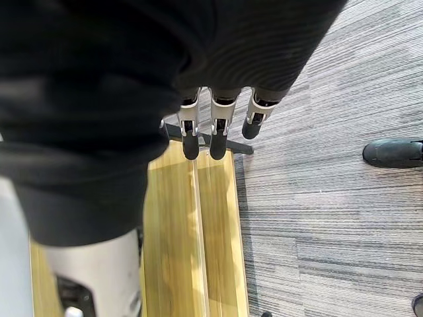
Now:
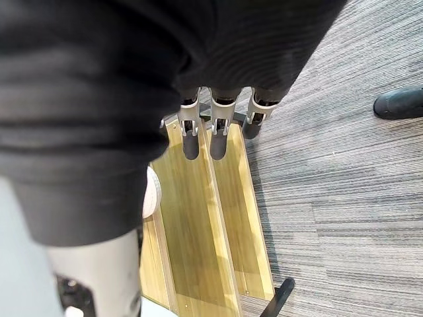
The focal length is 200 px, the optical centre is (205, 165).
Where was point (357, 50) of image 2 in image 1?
[352, 95]
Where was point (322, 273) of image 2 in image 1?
[300, 311]
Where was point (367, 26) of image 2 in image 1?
[364, 72]
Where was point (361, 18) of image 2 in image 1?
[358, 65]
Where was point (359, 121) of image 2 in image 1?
[348, 163]
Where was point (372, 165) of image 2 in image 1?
[357, 209]
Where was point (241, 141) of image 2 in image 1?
[231, 167]
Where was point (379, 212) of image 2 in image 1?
[360, 257]
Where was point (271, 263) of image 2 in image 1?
[250, 295]
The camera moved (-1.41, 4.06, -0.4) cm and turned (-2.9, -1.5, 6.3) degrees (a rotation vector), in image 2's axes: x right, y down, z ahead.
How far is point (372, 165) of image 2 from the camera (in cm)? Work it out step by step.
Same point in image 1: (357, 209)
Lens distortion: small
Corrected for the turn = (357, 209) rotated by (2.9, 1.5, -6.3) degrees = (368, 182)
Disparity in y = 182 − 165 = 17 px
Pixels from centre = 182 − 165 = 17 px
Depth = (focal length × move down − pixels from centre × move ahead) / disparity = (200 × 4.06 − 17 × (-0.4)) / 17 = (812 − (-6.8)) / 17 = 818.8 / 17 = 48.2 cm
